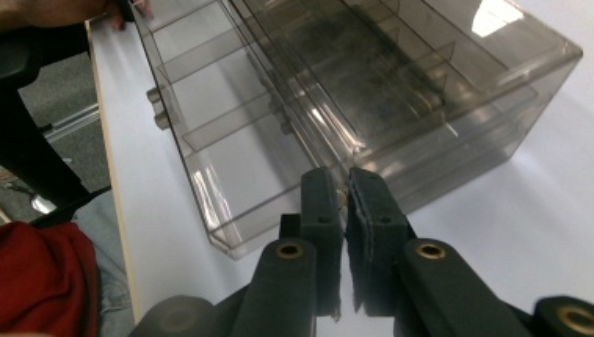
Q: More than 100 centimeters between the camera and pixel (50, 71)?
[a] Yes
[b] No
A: a
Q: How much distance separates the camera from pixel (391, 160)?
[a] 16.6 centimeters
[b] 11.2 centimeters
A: a
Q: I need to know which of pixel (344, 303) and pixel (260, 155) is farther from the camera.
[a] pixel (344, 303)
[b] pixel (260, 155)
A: b
